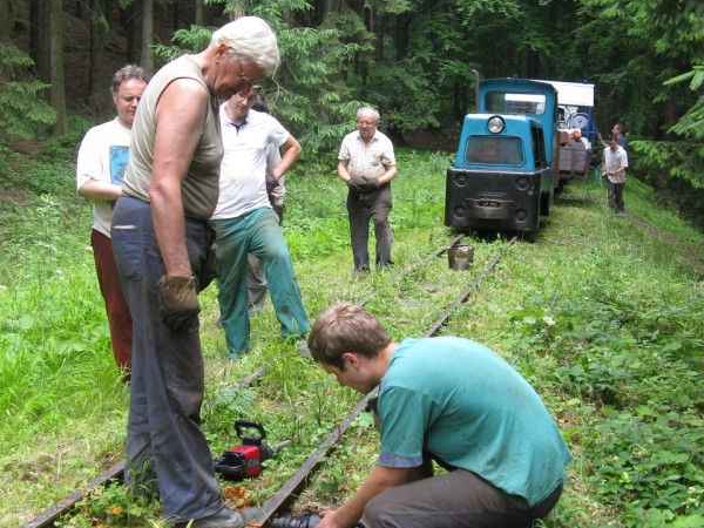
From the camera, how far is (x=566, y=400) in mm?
5259

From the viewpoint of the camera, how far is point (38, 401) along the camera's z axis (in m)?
5.10

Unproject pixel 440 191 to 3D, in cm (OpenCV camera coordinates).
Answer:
(207, -168, 1875)

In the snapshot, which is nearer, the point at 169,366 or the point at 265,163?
the point at 169,366

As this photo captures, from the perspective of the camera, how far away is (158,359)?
11.4ft

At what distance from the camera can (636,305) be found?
7.30 meters

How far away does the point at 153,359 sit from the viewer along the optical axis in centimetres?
348

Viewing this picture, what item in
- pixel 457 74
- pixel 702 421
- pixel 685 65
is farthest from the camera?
pixel 457 74

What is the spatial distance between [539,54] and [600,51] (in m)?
4.93

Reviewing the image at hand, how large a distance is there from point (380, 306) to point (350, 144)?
2.17 meters

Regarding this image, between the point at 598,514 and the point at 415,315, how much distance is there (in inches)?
148

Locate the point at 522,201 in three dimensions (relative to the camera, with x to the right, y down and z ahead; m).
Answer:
(2.69, -0.99, 12.62)

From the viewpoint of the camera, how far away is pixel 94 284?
776 centimetres

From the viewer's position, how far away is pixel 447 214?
1300cm

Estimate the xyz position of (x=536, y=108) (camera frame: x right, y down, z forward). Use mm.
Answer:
(4083, -3435, 17608)

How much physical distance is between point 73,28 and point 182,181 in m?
30.5

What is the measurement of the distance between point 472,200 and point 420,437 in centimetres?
1009

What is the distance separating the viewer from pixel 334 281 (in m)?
8.81

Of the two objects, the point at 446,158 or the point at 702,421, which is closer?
the point at 702,421

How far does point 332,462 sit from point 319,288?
4290 millimetres

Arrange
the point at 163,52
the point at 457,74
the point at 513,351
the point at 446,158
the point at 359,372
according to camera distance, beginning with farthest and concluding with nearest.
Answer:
1. the point at 457,74
2. the point at 446,158
3. the point at 163,52
4. the point at 513,351
5. the point at 359,372

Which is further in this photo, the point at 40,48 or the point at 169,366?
the point at 40,48

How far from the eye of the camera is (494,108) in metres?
18.1
